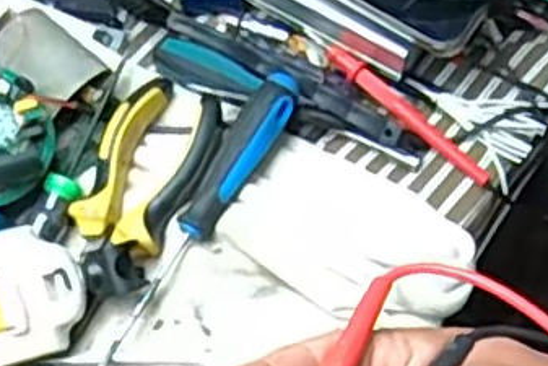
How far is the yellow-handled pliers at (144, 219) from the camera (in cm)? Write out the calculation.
Edges: (204, 94), (100, 300)
Actual size across the line of sight ≈ 11.2 cm
Size in pixels = √((204 − 100)² + (300 − 94)²) = 231 px
Focal length ≈ 960 px
Distance = focal length × actual size / size in pixels = 960 × 11.2 / 231 = 46.5 cm
